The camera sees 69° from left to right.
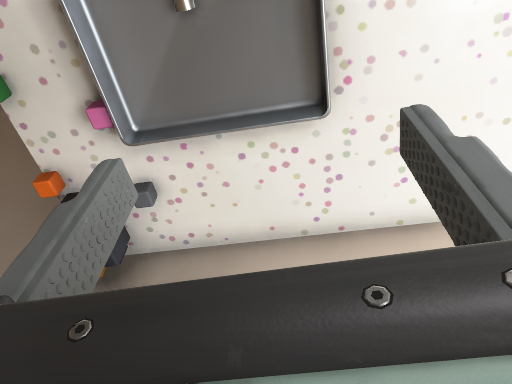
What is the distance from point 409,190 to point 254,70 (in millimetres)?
220

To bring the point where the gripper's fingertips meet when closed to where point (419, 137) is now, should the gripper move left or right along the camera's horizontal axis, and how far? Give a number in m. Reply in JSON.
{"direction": "right", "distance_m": 0.052}

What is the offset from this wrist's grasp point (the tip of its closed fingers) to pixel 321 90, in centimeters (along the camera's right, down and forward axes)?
(6.0, -7.9, 19.5)

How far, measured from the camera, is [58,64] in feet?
1.13

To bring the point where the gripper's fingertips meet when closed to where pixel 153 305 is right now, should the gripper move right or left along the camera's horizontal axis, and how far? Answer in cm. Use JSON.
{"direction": "left", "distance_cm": 1.9}

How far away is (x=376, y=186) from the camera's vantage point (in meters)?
0.42

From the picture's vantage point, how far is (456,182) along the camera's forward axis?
0.10 m

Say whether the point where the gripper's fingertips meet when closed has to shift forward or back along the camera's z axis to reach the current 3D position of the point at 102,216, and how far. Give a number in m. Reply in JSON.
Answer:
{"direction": "back", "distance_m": 0.020}

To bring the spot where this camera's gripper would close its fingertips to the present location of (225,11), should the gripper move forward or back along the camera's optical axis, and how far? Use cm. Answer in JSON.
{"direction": "forward", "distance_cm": 15.8}

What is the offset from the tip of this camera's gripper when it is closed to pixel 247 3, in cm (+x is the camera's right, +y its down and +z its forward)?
(-0.8, -13.9, 15.4)

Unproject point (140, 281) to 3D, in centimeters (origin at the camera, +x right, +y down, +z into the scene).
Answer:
(-14.0, 10.8, 45.2)

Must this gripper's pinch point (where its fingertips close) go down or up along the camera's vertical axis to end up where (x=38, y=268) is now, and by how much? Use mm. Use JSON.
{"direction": "down", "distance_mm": 36}

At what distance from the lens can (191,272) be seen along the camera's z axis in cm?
44.9

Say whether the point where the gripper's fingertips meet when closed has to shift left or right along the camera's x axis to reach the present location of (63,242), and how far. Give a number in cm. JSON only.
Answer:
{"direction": "left", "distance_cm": 5.8}

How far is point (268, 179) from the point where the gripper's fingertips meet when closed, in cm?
26.4

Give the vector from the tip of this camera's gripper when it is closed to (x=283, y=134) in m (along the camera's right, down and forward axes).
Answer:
(0.027, -0.044, 0.229)

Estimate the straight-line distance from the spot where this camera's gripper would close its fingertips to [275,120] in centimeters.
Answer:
19.9

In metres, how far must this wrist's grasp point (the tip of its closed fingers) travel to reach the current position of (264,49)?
0.21

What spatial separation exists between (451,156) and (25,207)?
69.6 cm

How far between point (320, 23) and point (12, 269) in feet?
0.89
